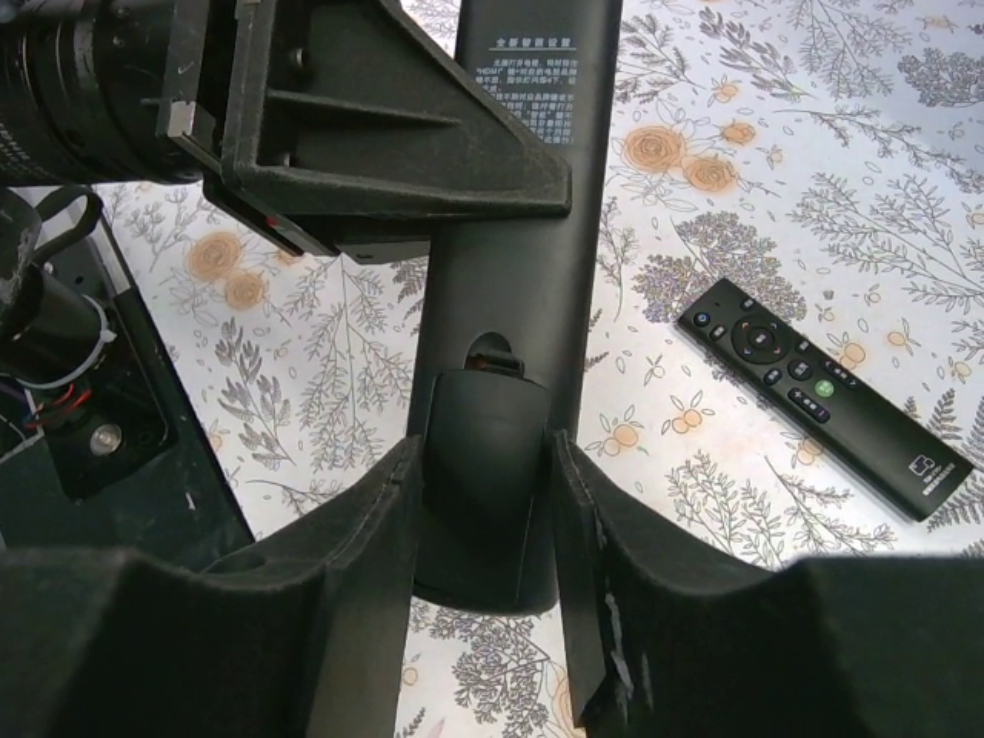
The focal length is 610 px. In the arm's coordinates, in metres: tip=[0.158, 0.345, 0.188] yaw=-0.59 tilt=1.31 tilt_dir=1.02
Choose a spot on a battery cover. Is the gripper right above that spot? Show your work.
Battery cover: pixel (485, 477)
Spot straight below the gripper: (487, 453)
Gap right in the image ~ -0.001 m
Gap up in the image ~ -0.006 m
Image right, in the arm's axes = (cos(yaw), sin(yaw)) = (cos(-0.59), sin(-0.59)) = (0.831, -0.556)
Image up, in the arm's axes = (-sin(yaw), cos(yaw)) = (0.556, 0.831)
Move = gap right * image right + gap up * image up = -0.001 * (0.831, -0.556) + (-0.006) * (0.556, 0.831) = (-0.004, -0.004) m
Target = tip + move = (0.158, 0.345) + (-0.004, -0.004) = (0.154, 0.341) m
Length of the move = sqrt((-0.004)**2 + (-0.004)**2) = 0.006 m
Lined up (within 0.02 m)? 0.006 < 0.02, so yes
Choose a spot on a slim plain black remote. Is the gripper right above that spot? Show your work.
Slim plain black remote: pixel (831, 394)
Spot straight below the gripper: (487, 453)
Gap right in the image ~ 0.150 m
Gap up in the image ~ 0.075 m
Image right, in the arm's axes = (cos(yaw), sin(yaw)) = (cos(-0.59), sin(-0.59)) = (0.831, -0.556)
Image up, in the arm's axes = (-sin(yaw), cos(yaw)) = (0.556, 0.831)
Move = gap right * image right + gap up * image up = 0.150 * (0.831, -0.556) + 0.075 * (0.556, 0.831) = (0.166, -0.021) m
Target = tip + move = (0.158, 0.345) + (0.166, -0.021) = (0.324, 0.324) m
Length of the move = sqrt(0.166**2 + (-0.021)**2) = 0.167 m
Lined up (within 0.02 m)? 0.167 >= 0.02, so no
